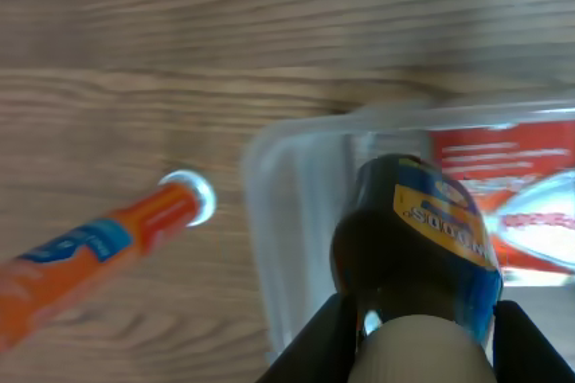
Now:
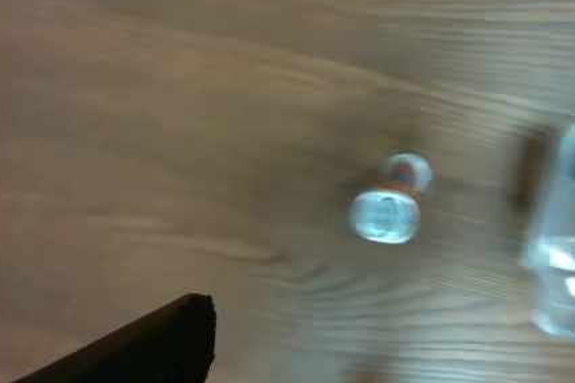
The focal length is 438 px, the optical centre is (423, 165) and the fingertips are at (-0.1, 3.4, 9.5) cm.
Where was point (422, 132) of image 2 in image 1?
[192, 138]
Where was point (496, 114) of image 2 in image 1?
[277, 98]
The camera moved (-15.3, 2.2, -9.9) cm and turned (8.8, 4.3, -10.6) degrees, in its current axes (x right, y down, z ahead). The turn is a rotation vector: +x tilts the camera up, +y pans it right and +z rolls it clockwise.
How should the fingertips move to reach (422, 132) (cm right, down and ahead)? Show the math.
Same point in image 1: (192, 138)
Lens distortion: small
Corrected for the turn = (192, 138) rotated by (-8.8, -4.3, 10.6) degrees = (153, 158)
Shift in x = 153 - 422 = -269 px
Pixels from centre = 153 - 423 = -270 px
Depth = (focal length * move right - pixels from centre * move ahead) / shift = (438 * (-15.3) - (-270) * (-9.9)) / (-269) = (-6701.4 - 2673) / (-269) = -9374.4 / (-269) = 34.8 cm
Right of the camera = (x - centre x) * depth / focal length = (422 - 423) * 34.8 / 438 = -0.1 cm
Down from the camera = (y - centre y) * depth / focal length = (132 - 165) * 34.8 / 438 = -2.6 cm
Offset = (right, down, depth) - fingertips = (-0.1, -2.6, 34.8) - (-0.1, 3.4, 9.5) = (0.0, -6.0, 25.3) cm
Between the fingers? no
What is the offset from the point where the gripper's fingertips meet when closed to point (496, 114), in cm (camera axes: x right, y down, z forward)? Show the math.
Same point in image 1: (277, 98)
Lens distortion: small
Corrected for the turn = (277, 98) rotated by (-8.8, -4.3, 10.6) degrees = (251, 136)
Shift in x = 251 - 496 = -245 px
Pixels from centre = 251 - 423 = -172 px
Depth = (focal length * move right - pixels from centre * move ahead) / shift = (438 * (-15.3) - (-172) * (-9.9)) / (-245) = (-6701.4 - 1702.8) / (-245) = -8404.2 / (-245) = 34.3 cm
Right of the camera = (x - centre x) * depth / focal length = (496 - 423) * 34.3 / 438 = 5.7 cm
Down from the camera = (y - centre y) * depth / focal length = (114 - 165) * 34.3 / 438 = -4.0 cm
Offset = (right, down, depth) - fingertips = (5.7, -4.0, 34.3) - (-0.1, 3.4, 9.5) = (5.8, -7.4, 24.8) cm
Between the fingers? no
